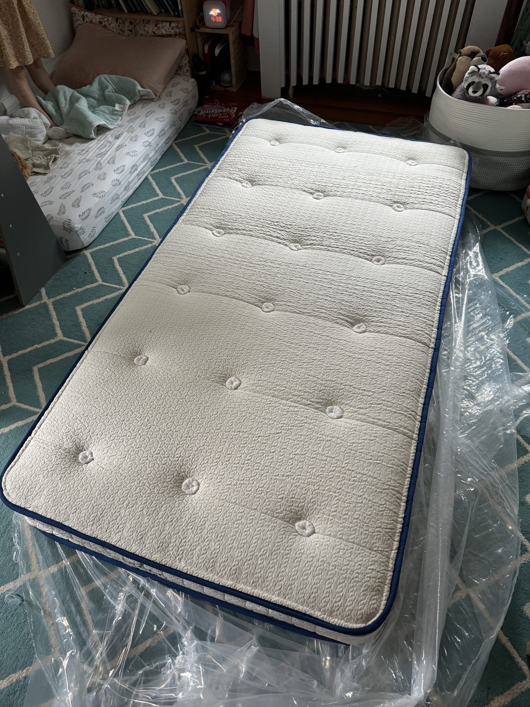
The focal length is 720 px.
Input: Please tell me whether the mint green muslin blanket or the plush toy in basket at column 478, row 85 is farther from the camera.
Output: The mint green muslin blanket, by depth.
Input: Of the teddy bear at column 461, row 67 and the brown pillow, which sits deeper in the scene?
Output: The brown pillow is the more distant one.
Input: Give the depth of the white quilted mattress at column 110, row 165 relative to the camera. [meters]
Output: It's about 3.15 m away.
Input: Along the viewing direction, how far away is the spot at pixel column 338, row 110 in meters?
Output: 3.67 m or so.
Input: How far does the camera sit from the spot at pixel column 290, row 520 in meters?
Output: 1.89 m or so.
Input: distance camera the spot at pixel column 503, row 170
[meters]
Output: 3.05 m or so.
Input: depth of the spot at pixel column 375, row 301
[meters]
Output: Approximately 2.22 m.
